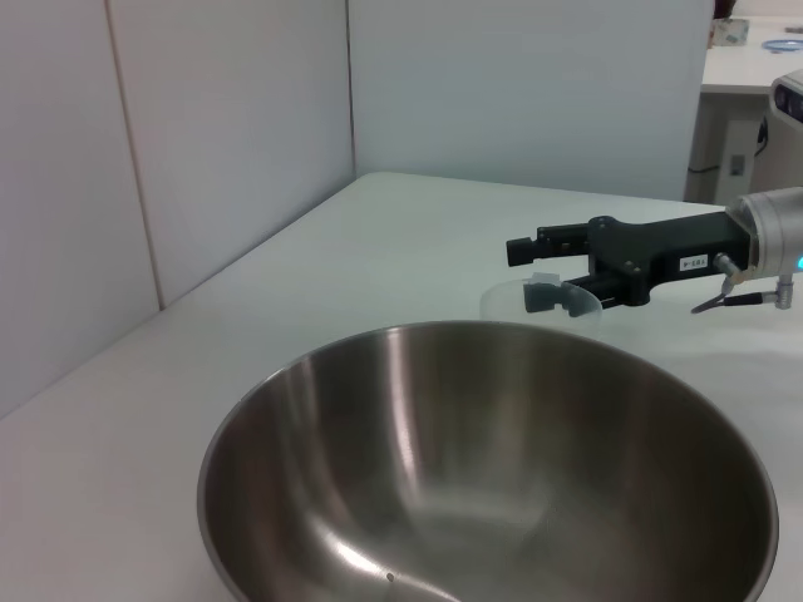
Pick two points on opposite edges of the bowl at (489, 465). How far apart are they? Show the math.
Actual size: about 21.8 cm
Edge pixels: (203, 461), (759, 461)
Size in pixels = 759 - 203 = 556 px
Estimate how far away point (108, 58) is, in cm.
52.5
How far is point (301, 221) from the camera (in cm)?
79.4
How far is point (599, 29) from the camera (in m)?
0.817
